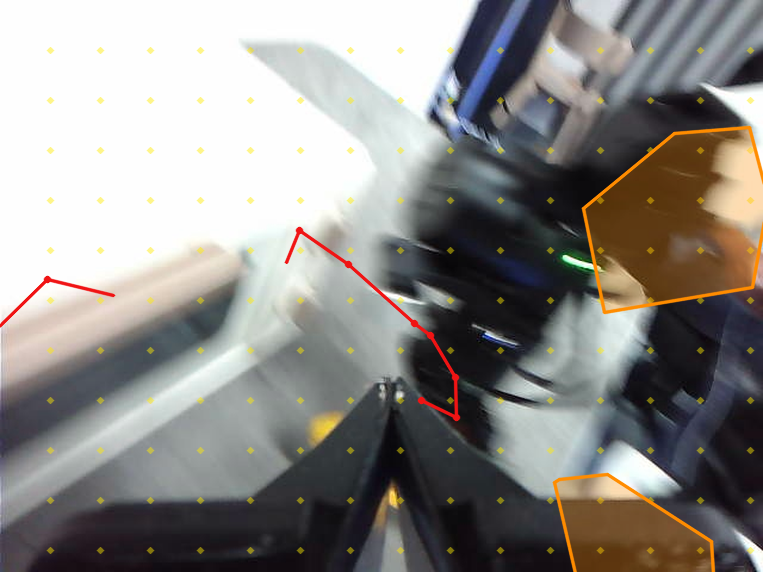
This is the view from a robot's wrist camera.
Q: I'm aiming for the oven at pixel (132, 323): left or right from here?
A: Left
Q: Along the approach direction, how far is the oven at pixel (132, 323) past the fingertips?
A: Around 0.102 meters
